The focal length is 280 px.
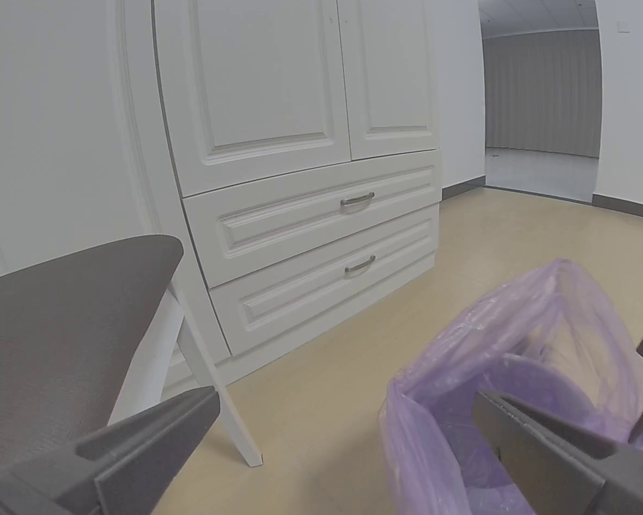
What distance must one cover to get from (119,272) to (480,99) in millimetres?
2620

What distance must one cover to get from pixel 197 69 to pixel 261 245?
355mm

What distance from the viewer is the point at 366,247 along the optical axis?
0.77 m

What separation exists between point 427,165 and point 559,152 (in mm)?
6005

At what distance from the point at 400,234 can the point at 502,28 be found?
654.3 cm

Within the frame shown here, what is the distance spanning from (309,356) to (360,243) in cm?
32.7

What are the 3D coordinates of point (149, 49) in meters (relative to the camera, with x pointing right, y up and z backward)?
(-0.288, 0.336, -0.353)

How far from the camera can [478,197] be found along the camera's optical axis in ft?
6.37

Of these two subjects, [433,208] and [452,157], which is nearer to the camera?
[433,208]

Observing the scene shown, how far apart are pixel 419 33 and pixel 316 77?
0.42 metres

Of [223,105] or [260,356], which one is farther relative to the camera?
[260,356]

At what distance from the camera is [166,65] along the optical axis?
1.242ft

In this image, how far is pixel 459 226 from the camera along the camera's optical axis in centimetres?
141.2

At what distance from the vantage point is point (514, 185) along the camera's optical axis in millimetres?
2193

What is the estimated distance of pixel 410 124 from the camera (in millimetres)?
745

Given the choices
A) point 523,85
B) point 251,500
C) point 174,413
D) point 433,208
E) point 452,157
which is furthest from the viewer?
point 523,85

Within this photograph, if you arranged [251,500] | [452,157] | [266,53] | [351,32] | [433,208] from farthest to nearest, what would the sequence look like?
[452,157]
[433,208]
[351,32]
[266,53]
[251,500]

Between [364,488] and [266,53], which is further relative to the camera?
[266,53]

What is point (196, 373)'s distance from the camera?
33.9cm

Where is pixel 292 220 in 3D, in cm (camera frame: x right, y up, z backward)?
(-6.3, 7.9, -60.7)

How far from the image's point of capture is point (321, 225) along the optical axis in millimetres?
657

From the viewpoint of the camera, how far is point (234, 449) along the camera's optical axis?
480 millimetres

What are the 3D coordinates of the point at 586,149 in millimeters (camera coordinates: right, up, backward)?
(5169, 2130, -3872)
